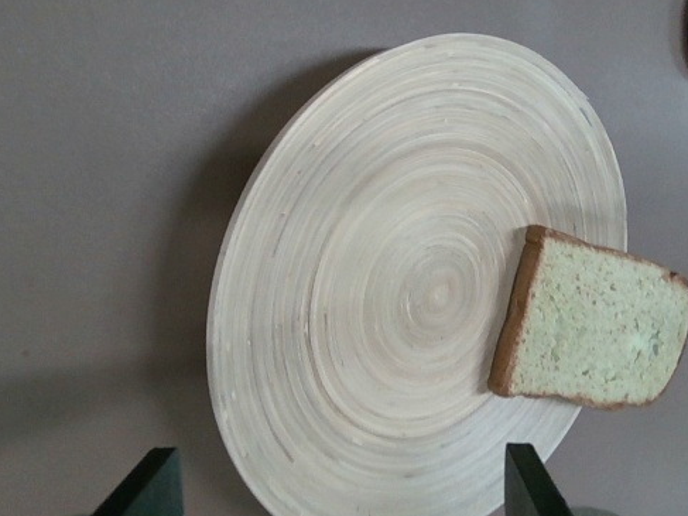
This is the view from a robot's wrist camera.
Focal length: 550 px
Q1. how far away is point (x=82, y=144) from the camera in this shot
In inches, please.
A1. Depth: 9.6 in.

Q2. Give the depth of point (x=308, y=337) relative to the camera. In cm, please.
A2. I'd estimate 29.3 cm.

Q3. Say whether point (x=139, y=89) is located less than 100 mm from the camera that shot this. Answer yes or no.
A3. no

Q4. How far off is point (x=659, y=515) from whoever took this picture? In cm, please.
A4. About 56.6 cm.

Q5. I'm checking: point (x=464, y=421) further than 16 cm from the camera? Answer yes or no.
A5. yes

